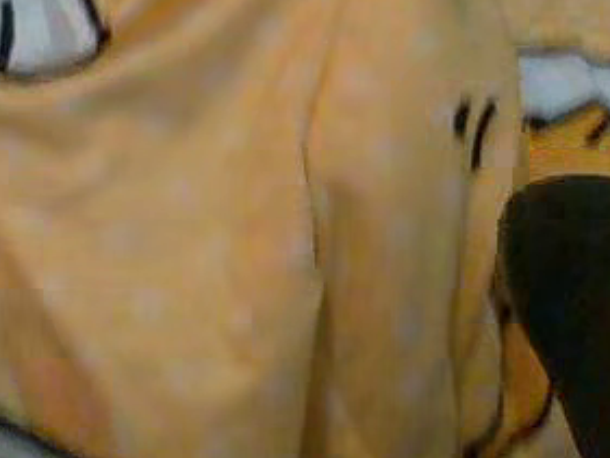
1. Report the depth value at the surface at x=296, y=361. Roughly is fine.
29 cm.
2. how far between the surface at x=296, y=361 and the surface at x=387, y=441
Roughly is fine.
5 cm.
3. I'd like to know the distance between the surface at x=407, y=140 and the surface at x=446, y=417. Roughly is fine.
10 cm.
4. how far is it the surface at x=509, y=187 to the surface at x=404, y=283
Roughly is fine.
6 cm.
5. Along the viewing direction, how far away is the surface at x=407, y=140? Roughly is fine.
30 cm.
